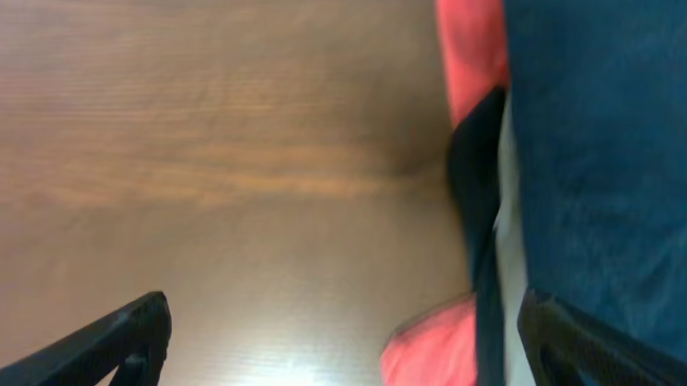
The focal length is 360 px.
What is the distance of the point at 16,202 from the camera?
31.4 cm

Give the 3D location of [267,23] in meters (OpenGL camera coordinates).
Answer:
(-0.071, 0.158, -0.327)

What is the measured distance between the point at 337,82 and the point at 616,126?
8.11 inches

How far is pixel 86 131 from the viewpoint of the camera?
32.3 centimetres

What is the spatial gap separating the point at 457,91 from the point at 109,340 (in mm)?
281

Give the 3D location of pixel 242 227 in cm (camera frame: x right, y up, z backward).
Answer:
(-8.2, -2.8, -28.8)

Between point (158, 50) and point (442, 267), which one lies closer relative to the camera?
point (442, 267)

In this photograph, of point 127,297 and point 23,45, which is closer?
point 127,297

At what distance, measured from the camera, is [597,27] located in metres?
0.247

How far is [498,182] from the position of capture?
0.815 ft

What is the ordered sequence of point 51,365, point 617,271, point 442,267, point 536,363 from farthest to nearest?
point 442,267
point 617,271
point 536,363
point 51,365

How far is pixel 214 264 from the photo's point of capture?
284mm

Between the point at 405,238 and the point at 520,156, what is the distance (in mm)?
99

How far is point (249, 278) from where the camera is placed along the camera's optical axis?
279 millimetres

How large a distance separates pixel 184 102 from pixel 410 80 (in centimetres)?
20.3

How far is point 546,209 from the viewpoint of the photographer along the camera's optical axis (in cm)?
22.0

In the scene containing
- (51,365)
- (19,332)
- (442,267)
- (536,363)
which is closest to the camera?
(51,365)

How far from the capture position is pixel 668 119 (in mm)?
230

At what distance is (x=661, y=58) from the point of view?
0.239m

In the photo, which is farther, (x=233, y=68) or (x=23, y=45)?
(x=23, y=45)

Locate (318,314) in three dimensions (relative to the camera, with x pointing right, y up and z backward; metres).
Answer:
(-0.019, -0.091, -0.268)

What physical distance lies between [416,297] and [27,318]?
0.317 m

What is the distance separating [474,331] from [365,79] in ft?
0.701
